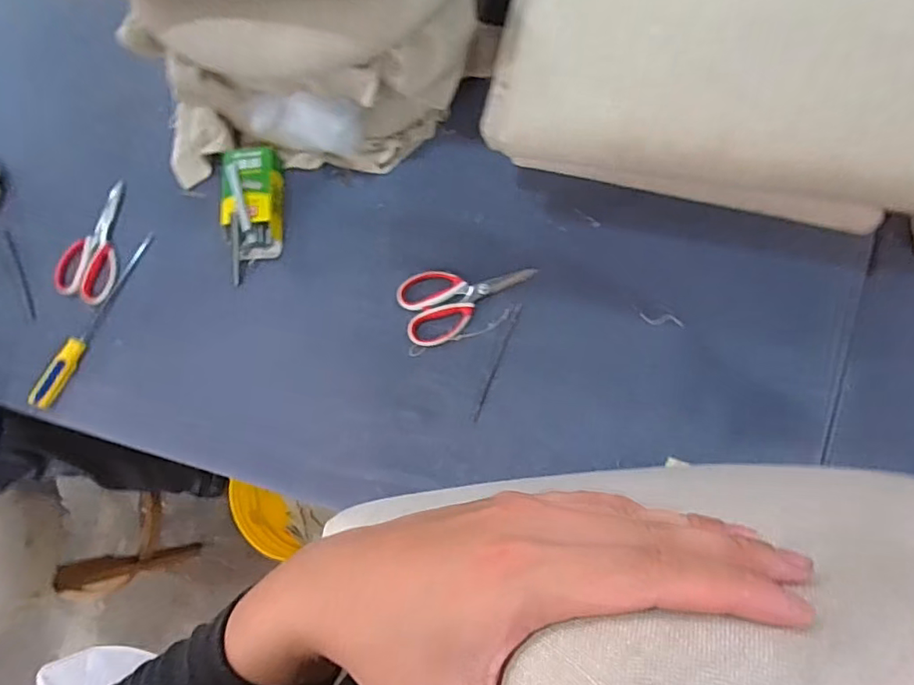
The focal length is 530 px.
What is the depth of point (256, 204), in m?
0.756
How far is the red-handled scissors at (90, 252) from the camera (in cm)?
82.7
